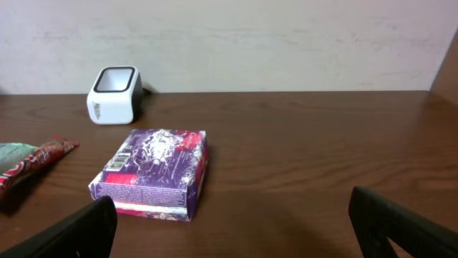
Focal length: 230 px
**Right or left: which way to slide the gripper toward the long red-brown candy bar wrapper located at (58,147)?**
left

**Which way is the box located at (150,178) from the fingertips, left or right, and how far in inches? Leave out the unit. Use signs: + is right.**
-3.4

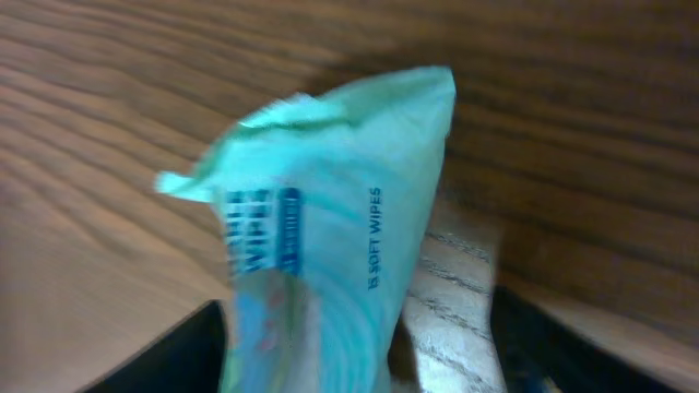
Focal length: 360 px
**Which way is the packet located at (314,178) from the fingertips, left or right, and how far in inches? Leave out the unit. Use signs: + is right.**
-0.3

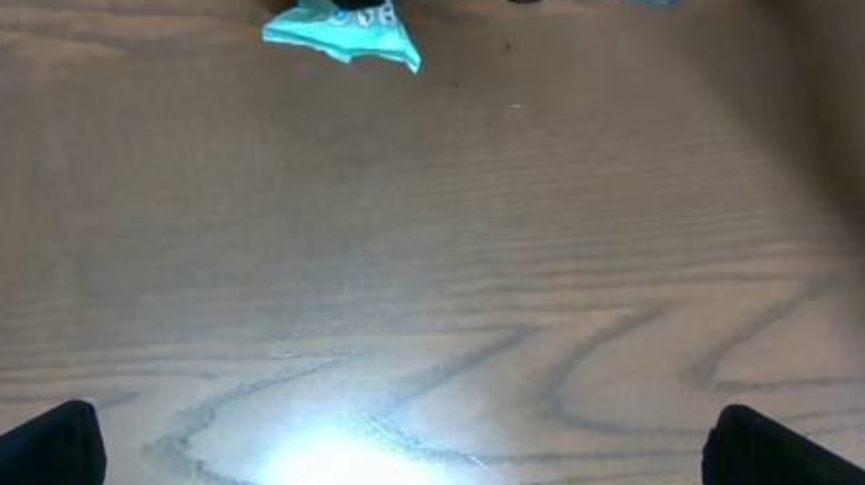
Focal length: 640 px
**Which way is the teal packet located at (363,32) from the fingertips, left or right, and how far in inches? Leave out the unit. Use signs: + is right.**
-0.7

